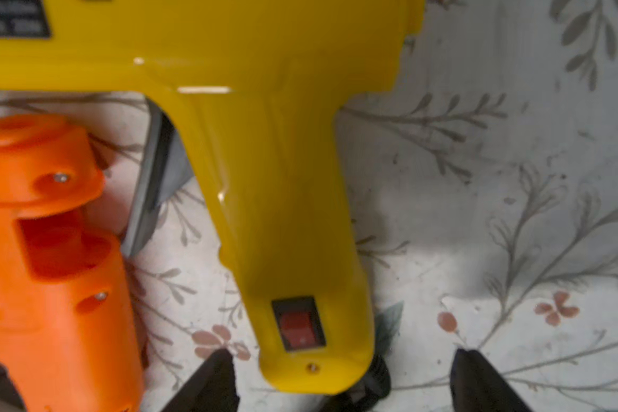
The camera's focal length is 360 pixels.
[request] How far into the scene is the orange glue gun at (21,271), counting from the camera? Answer in a sentence.
[reply] The depth at the orange glue gun at (21,271) is 9.0 cm.
[request] What lateral offset separates the orange glue gun at (21,271) from the gripper's fingertips? Answer in a sentence.
[reply] I need to move sideways to line up with the orange glue gun at (21,271), and the move is 8.3 cm to the left.
